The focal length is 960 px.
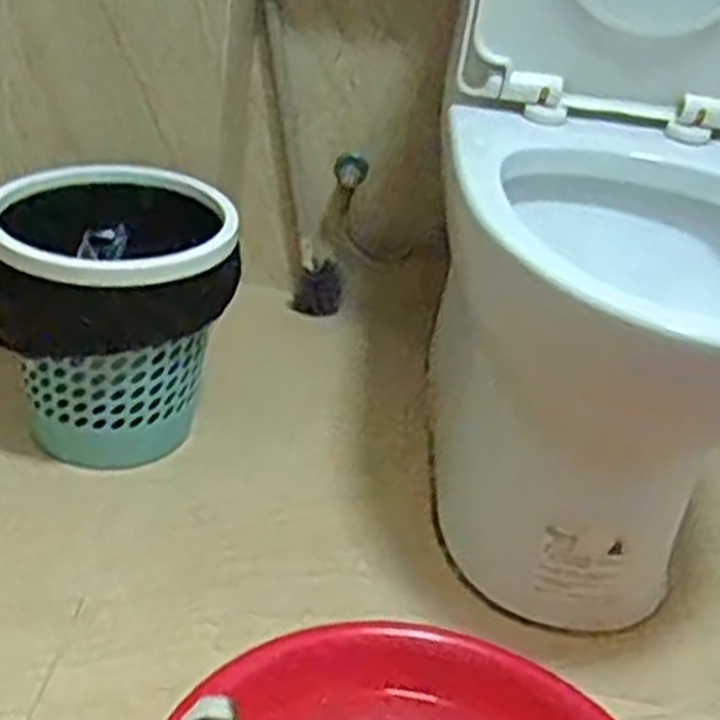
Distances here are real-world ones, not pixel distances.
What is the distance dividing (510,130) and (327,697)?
2.032ft

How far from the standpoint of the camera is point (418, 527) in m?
1.047

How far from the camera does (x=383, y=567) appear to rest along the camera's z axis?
38.57 inches

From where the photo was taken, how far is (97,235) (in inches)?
42.69

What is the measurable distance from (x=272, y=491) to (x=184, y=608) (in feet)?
0.598

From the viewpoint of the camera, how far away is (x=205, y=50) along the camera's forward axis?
1.132 metres

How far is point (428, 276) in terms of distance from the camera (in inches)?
55.13

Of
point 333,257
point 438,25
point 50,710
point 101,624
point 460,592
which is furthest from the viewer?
point 333,257

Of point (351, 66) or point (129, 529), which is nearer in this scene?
point (129, 529)

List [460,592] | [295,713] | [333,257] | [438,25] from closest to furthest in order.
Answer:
[295,713], [460,592], [438,25], [333,257]

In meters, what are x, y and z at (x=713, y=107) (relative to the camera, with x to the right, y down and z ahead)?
(0.368, -0.266, 1.025)

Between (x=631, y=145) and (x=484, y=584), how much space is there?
0.480 meters

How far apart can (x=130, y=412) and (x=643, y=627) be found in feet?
1.823

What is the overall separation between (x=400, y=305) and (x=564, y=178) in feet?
1.511

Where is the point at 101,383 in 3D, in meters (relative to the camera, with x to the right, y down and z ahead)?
(-0.272, 0.024, 0.988)

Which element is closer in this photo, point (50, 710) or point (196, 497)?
point (50, 710)

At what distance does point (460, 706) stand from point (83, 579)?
1.309 ft

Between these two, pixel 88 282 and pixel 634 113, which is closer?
pixel 88 282

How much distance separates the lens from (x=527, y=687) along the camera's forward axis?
28.58 inches

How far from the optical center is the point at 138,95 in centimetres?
111.4

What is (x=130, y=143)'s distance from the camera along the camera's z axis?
1144 millimetres

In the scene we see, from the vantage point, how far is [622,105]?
41.14 inches

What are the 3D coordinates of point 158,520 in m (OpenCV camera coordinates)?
(-0.215, 0.170, 1.008)
